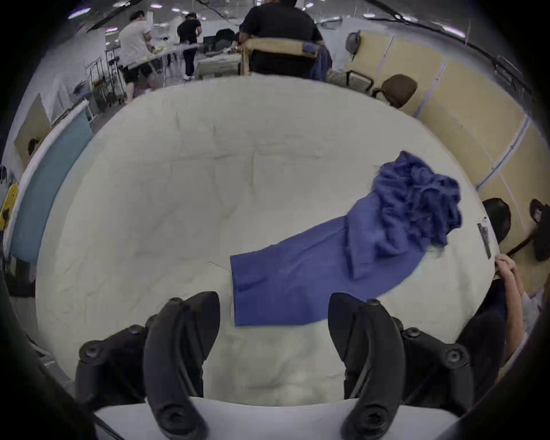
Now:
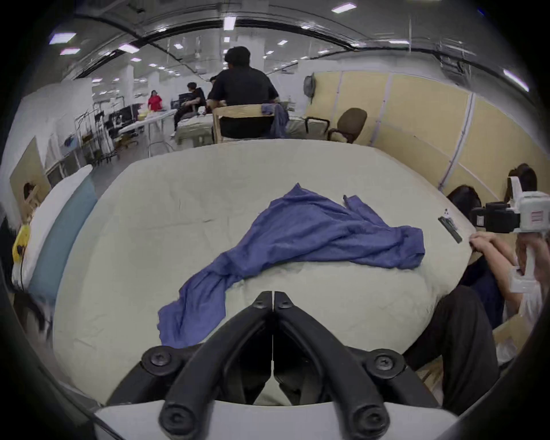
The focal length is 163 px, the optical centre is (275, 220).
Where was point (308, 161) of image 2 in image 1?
[357, 112]
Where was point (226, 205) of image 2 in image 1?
[250, 141]
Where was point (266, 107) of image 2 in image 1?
[308, 46]
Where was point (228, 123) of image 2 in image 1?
[260, 58]
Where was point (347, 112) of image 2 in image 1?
[395, 77]
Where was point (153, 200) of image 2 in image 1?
[152, 133]
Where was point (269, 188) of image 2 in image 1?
[312, 130]
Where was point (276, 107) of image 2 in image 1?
[319, 49]
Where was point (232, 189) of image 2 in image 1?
[261, 123]
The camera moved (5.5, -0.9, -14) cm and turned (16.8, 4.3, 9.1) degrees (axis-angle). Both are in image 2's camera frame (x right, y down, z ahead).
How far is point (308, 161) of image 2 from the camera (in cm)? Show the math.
In image 1: (357, 112)
Lens distortion: too large to triangulate
Depth ≈ 74.7 cm
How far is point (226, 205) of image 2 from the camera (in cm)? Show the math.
In image 1: (250, 141)
Lens distortion: too large to triangulate
Depth ≈ 47.0 cm
